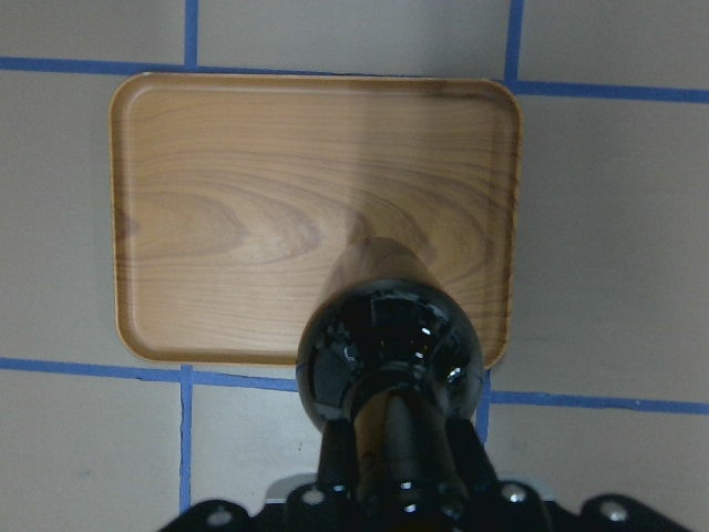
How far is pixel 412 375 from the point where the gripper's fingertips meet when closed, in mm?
26

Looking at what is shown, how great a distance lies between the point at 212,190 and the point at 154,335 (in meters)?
0.128

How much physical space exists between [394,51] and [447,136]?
0.075m

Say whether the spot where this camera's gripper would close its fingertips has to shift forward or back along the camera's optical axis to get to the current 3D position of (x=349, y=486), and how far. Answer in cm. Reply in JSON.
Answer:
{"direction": "back", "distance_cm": 3.3}

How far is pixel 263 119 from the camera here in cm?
39.1

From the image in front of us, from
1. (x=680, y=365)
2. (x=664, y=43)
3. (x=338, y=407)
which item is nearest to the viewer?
(x=338, y=407)

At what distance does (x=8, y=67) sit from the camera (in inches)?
15.54

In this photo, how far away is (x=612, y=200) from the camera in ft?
1.292

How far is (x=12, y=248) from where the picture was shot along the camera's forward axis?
1.357ft

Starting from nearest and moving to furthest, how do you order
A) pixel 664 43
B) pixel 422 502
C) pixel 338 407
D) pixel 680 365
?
pixel 422 502 → pixel 338 407 → pixel 664 43 → pixel 680 365

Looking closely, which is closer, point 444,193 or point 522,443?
point 444,193

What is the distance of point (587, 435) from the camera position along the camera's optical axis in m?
0.420

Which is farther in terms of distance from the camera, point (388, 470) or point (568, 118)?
point (568, 118)

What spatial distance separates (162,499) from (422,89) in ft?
1.315

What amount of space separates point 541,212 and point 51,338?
1.341 feet

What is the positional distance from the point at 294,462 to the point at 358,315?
0.284 m

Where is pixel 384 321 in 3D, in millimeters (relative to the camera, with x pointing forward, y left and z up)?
(189, -9, -21)

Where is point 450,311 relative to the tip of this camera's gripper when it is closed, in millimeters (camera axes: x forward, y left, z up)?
(38, -23, 40)

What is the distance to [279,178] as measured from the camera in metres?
0.397

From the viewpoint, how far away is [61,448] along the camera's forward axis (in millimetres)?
436

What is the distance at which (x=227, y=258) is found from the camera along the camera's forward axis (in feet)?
1.334

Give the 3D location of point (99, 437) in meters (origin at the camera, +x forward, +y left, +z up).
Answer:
(0.433, 0.220, -0.146)

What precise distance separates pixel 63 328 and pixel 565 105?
17.15 inches

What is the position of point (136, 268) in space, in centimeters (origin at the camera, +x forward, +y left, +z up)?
(41.0, 17.8, -0.3)

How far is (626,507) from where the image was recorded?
10.5 cm

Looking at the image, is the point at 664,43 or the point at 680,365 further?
the point at 680,365

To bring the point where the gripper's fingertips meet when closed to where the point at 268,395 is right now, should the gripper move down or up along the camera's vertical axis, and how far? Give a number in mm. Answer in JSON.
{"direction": "down", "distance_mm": 49}
